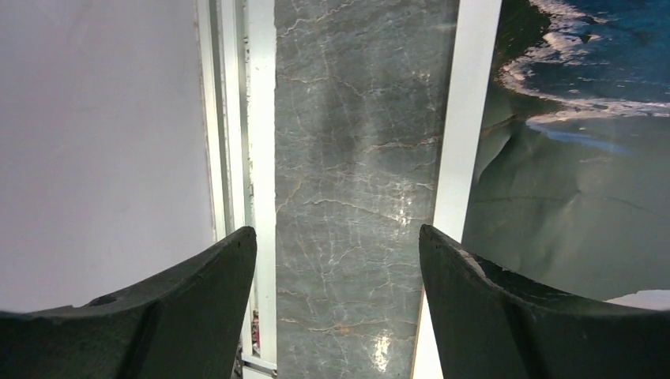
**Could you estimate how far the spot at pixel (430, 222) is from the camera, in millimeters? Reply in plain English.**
The spot at pixel (430, 222) appears at a camera distance of 194 millimeters.

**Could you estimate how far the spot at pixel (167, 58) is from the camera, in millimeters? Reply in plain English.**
The spot at pixel (167, 58) appears at a camera distance of 227 millimeters.

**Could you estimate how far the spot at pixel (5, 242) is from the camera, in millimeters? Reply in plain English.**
The spot at pixel (5, 242) appears at a camera distance of 155 millimeters.

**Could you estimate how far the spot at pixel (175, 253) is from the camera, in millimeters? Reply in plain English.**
The spot at pixel (175, 253) appears at a camera distance of 271 millimeters.

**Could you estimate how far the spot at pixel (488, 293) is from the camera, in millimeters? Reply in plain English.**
The spot at pixel (488, 293) appears at a camera distance of 79 millimeters.

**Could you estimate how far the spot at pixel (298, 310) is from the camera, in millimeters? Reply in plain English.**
The spot at pixel (298, 310) appears at a camera distance of 252 millimeters.

